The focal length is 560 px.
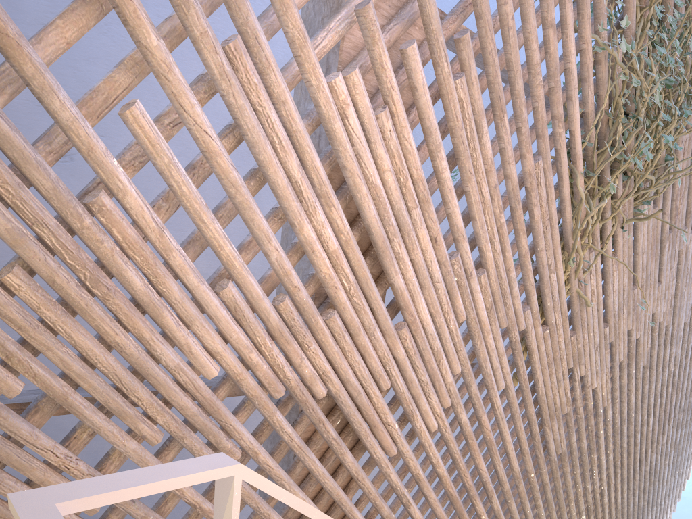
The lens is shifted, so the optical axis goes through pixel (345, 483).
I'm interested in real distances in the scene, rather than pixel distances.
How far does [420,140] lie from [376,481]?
2297 mm

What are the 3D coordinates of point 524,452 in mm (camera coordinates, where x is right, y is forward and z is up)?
(695, 2169, 120)

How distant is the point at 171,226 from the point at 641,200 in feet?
6.07

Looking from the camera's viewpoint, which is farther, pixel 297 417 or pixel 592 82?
pixel 592 82

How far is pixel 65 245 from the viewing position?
76 centimetres

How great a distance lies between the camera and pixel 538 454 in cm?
228

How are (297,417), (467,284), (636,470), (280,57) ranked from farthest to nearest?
(636,470), (280,57), (467,284), (297,417)

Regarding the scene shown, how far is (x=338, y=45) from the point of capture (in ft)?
3.44

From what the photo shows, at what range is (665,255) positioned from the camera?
7.99 feet

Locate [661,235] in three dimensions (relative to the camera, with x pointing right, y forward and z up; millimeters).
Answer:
(1341, 2359, 1051)

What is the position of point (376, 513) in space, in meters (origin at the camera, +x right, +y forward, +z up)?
(0.09, 1.68, -0.09)

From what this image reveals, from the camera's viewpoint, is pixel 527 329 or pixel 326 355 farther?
pixel 527 329

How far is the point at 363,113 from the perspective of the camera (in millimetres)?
1031

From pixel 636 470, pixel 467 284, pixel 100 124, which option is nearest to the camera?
pixel 467 284

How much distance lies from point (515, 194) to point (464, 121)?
0.30 metres

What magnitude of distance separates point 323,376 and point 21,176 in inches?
25.1

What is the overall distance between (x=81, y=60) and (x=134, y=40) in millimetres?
1639

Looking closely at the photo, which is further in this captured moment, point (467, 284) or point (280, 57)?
point (280, 57)

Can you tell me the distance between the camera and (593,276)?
6.55 ft

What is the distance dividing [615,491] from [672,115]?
2117 mm

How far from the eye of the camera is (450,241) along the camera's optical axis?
1.44 m

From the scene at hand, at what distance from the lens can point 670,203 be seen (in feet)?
7.36

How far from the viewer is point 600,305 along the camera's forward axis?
7.02ft
